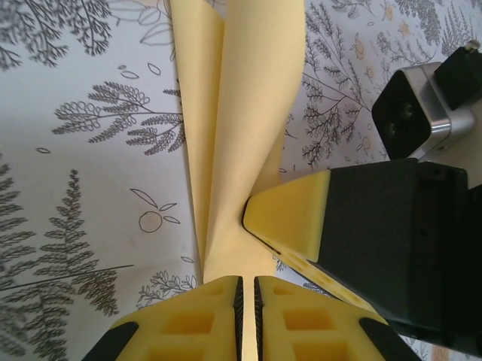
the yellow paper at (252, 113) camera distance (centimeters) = 11.8
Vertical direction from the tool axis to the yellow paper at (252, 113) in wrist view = up
